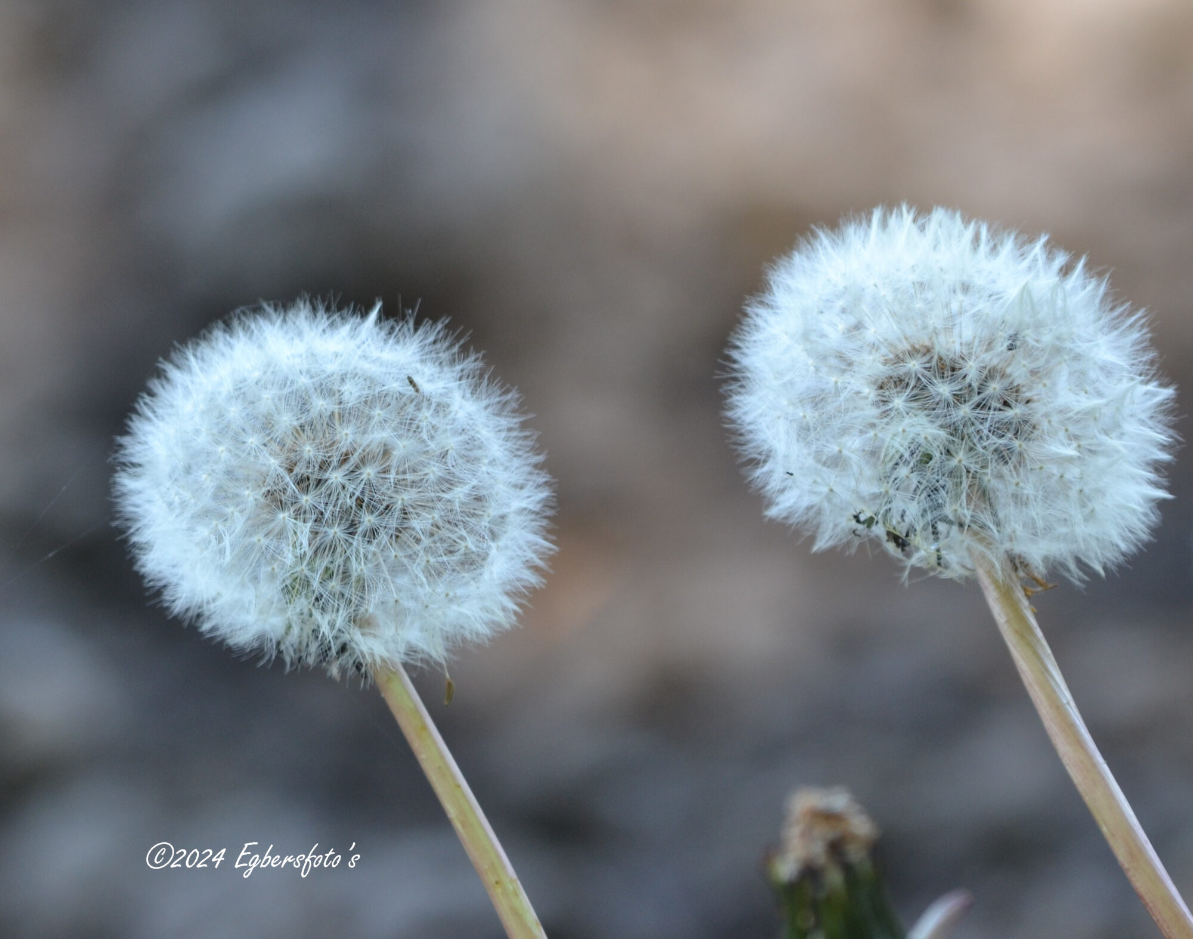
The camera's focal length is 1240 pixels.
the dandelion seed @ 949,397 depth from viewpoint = 115 millimetres
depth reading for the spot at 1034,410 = 116 millimetres
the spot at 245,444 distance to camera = 122 millimetres
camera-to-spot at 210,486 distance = 122 millimetres
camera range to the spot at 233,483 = 122 millimetres
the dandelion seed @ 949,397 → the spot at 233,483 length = 70 millimetres
